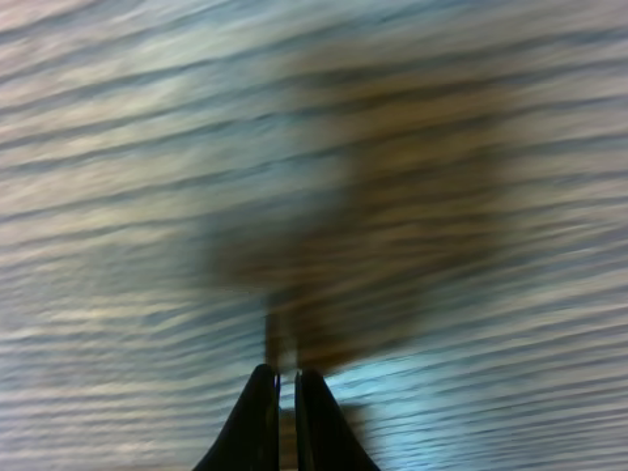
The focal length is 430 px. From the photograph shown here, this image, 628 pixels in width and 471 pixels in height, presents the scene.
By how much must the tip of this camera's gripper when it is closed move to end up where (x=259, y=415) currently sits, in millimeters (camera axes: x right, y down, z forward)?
(-5, -5, -26)

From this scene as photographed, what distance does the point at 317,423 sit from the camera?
66 mm

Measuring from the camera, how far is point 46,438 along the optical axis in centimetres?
11.9

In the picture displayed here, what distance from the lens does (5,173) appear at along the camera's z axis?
3.55 inches

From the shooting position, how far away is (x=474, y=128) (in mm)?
78

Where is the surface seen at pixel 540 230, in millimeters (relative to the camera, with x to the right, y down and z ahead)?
(44, -1, 84)

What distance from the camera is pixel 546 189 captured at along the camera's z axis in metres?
0.08

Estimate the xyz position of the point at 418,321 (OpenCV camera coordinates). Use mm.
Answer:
(23, 19, 94)

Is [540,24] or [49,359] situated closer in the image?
[540,24]

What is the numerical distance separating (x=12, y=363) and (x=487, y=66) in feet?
0.43

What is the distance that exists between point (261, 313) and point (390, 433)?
0.04m

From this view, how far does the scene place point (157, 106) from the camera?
0.270 feet

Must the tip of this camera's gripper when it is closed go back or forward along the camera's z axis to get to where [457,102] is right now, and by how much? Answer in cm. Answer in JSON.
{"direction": "back", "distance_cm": 1.8}

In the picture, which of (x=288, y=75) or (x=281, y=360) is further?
(x=281, y=360)

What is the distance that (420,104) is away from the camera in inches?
3.06

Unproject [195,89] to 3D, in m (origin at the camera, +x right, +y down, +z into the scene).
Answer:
(-0.023, -0.028, 0.080)

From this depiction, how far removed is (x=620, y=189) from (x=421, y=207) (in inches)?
1.42

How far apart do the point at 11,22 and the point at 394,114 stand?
7.6 cm

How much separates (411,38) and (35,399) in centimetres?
12.9

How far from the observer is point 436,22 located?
0.240 feet

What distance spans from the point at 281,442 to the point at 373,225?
0.06 metres

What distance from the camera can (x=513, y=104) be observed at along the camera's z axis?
7.7 cm

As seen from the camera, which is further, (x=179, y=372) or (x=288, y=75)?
(x=179, y=372)

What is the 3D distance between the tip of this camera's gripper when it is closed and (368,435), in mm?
26

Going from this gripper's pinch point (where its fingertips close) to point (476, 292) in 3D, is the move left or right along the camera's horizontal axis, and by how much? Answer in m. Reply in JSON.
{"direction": "right", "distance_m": 0.038}
